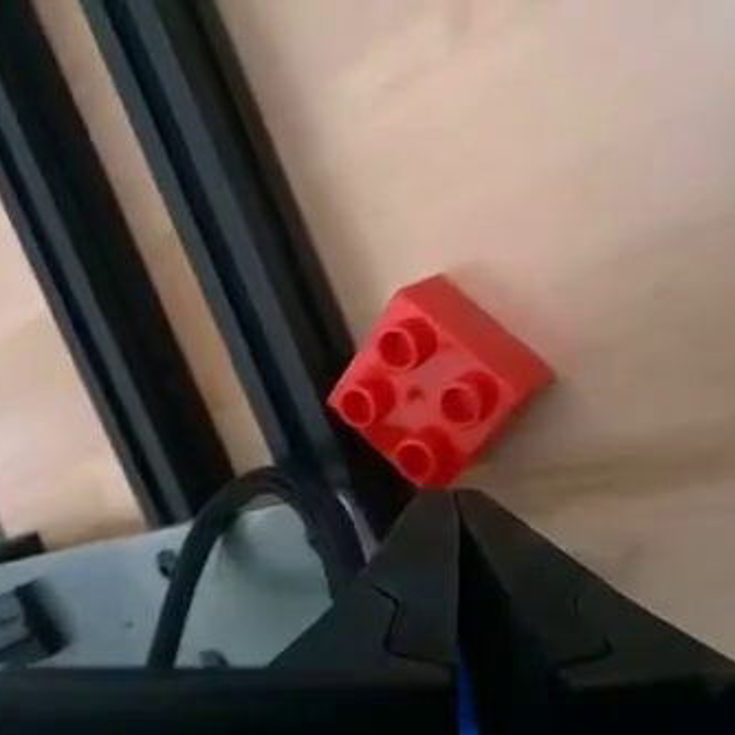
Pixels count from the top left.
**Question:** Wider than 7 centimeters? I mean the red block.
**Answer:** no

